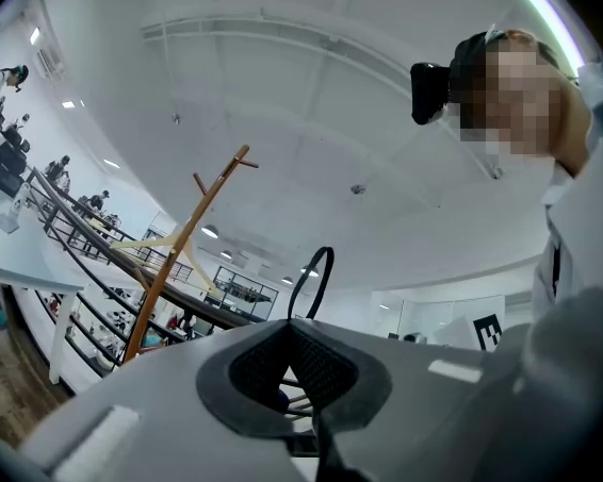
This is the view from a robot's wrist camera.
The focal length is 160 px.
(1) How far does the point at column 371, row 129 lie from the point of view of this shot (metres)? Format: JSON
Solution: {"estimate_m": 1.91}
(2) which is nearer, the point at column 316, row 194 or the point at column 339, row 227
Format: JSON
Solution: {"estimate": "point at column 316, row 194"}
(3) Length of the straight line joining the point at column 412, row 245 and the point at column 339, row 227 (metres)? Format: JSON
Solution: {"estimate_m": 1.67}
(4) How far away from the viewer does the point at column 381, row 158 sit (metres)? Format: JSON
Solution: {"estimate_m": 2.20}
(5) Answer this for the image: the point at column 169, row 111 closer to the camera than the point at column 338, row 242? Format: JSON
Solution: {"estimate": true}
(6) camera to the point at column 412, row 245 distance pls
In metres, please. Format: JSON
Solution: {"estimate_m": 2.91}
